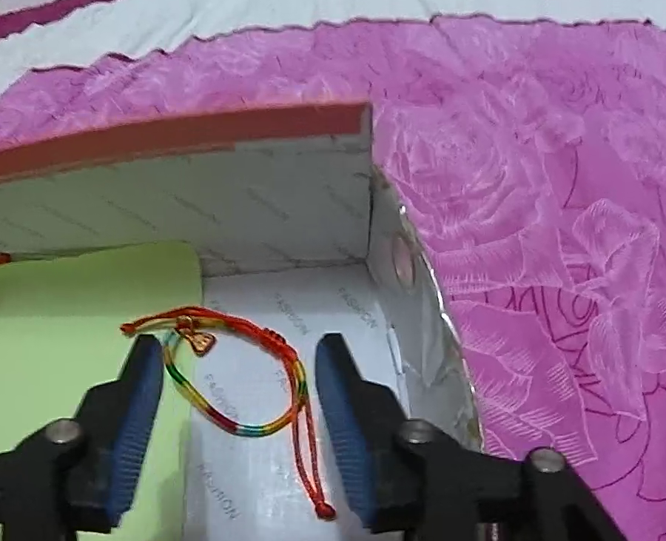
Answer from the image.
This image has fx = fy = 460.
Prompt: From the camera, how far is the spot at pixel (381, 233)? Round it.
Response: Around 16 centimeters.

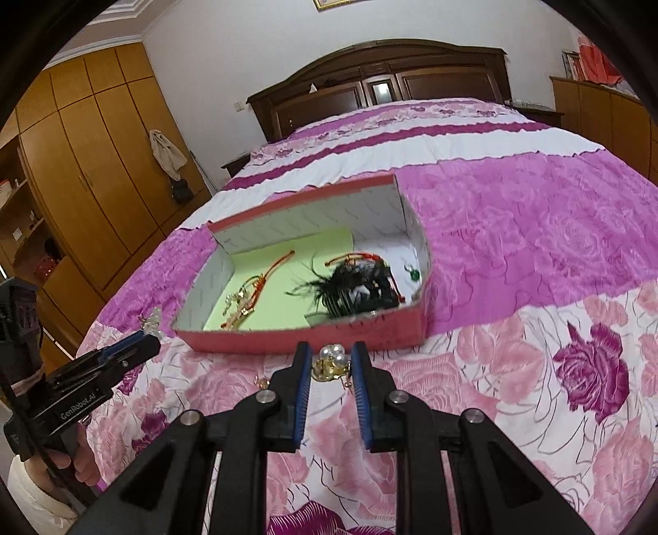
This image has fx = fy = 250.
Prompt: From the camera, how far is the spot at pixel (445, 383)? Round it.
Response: Around 16 centimeters.

